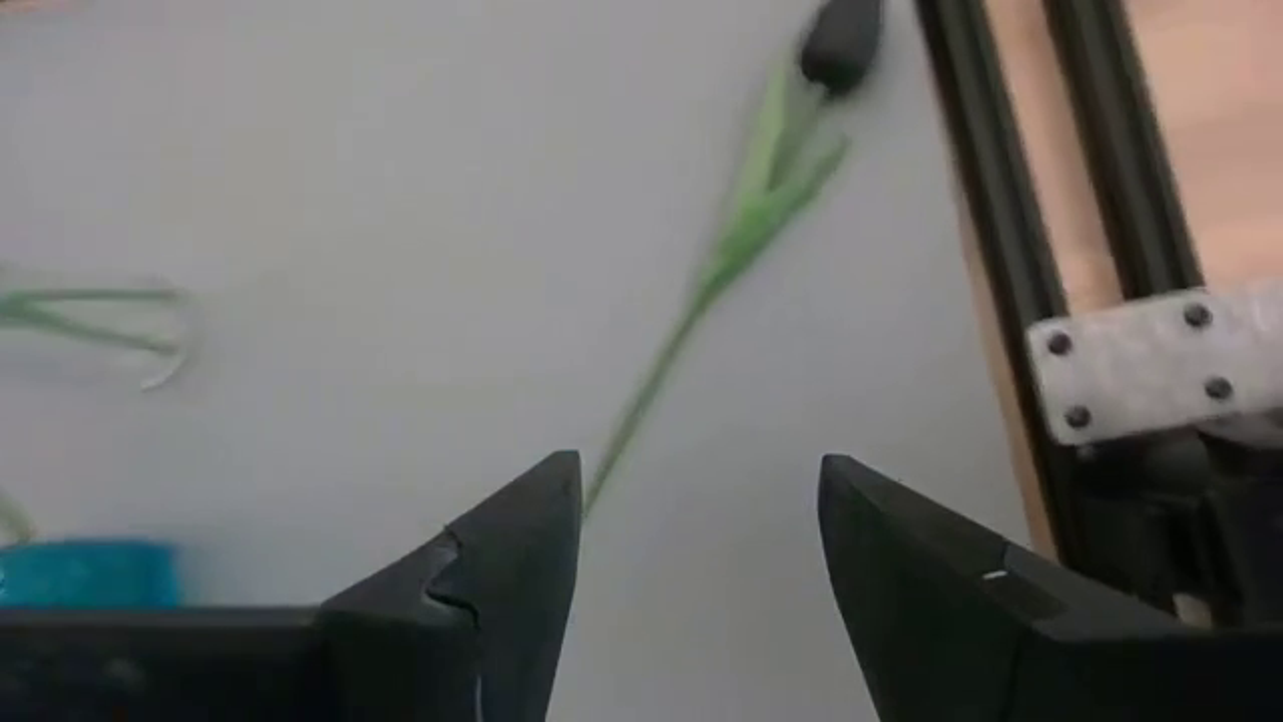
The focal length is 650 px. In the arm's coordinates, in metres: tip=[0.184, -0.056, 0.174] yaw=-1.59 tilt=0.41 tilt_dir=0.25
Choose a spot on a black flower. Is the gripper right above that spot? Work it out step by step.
Black flower: at (842, 39)
Going straight down, the gripper lands at: (715, 421)
Offset right in the image ≈ 0.055 m
Offset up in the image ≈ 0.164 m
Image right, in the arm's axes = (cos(yaw), sin(yaw)) = (cos(-1.59), sin(-1.59)) = (-0.019, -1.000)
Image up, in the arm's axes = (-sin(yaw), cos(yaw)) = (1.000, -0.019)
Move = offset right × image right + offset up × image up = 0.055 × (-0.019, -1.000) + 0.164 × (1.000, -0.019) = (0.163, -0.058) m
Goal = tip + move = (0.184, -0.056) + (0.163, -0.058) = (0.347, -0.114) m
Distance to move = √(0.163² + (-0.058)²) = 0.173 m
Lined up (within 0.02 m)? 0.173 ≥ 0.02, so no
